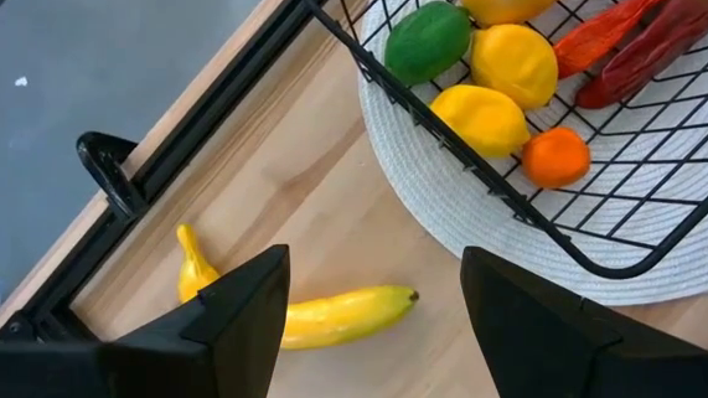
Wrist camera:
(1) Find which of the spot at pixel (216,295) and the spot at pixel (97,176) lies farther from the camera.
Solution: spot at pixel (97,176)
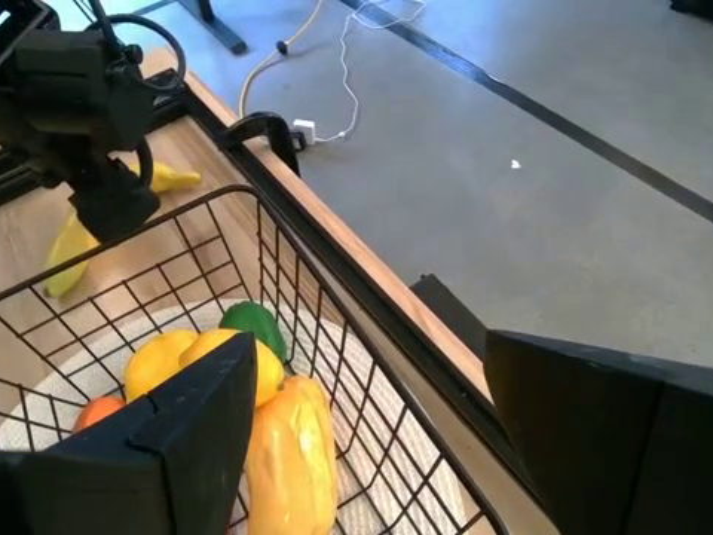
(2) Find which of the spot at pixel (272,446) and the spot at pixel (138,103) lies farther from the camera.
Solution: spot at pixel (138,103)
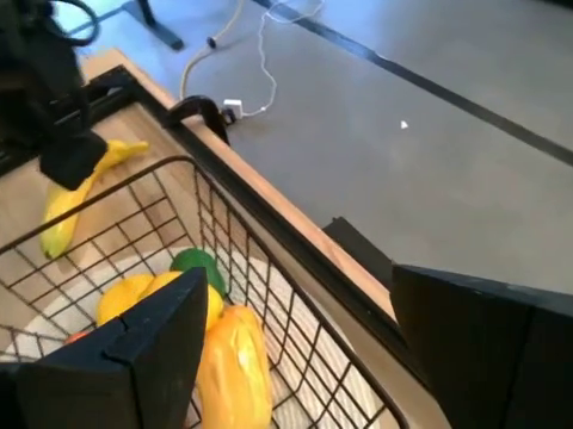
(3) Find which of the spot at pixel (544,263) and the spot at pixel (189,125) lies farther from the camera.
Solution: spot at pixel (544,263)
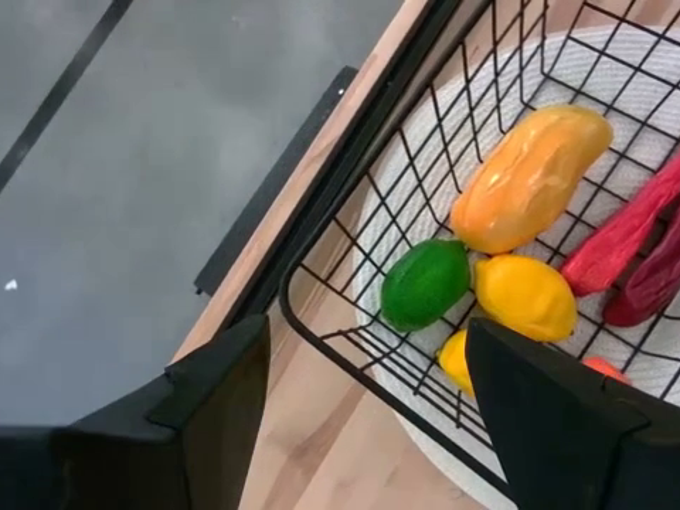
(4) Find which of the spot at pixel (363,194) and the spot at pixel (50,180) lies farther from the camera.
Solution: spot at pixel (50,180)
